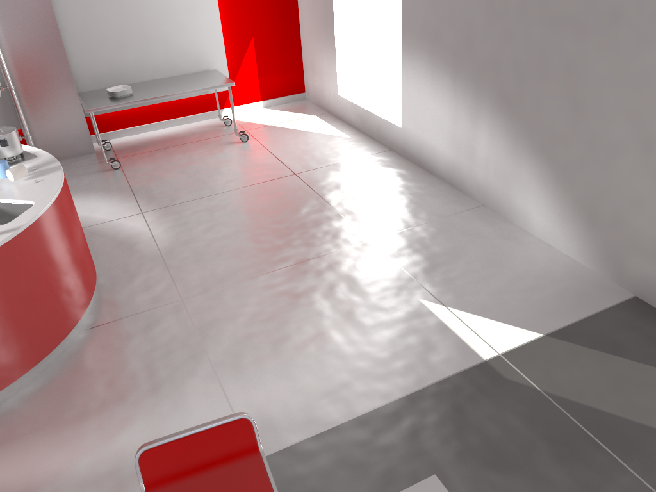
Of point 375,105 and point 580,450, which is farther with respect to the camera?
point 375,105

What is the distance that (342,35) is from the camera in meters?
6.48

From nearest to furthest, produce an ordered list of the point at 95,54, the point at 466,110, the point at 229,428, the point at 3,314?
the point at 229,428 < the point at 3,314 < the point at 466,110 < the point at 95,54

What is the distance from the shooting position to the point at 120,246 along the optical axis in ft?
15.1

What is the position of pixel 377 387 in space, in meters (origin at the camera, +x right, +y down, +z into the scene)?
(0.27, 0.78, 3.12)

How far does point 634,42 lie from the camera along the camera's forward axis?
125 inches

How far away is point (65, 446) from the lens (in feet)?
9.52

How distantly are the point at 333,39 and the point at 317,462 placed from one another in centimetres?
508

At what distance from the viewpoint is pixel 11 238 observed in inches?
119

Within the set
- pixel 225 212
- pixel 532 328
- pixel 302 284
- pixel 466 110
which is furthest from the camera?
pixel 225 212

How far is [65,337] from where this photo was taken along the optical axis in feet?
11.5

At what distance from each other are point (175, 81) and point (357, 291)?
3.71 metres

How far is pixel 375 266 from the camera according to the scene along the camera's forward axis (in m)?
4.14

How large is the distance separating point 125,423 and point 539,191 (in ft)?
10.4

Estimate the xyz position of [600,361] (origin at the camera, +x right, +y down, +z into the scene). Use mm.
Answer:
(1527, 648, 3184)

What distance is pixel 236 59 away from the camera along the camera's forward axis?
7075 millimetres

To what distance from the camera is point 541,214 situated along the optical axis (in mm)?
4241

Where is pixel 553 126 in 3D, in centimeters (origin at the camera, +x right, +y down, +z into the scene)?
(155, -82, 389)

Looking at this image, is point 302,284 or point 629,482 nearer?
point 629,482

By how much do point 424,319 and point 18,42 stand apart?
492 centimetres

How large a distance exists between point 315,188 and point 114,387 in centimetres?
271

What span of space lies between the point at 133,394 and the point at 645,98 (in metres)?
3.34
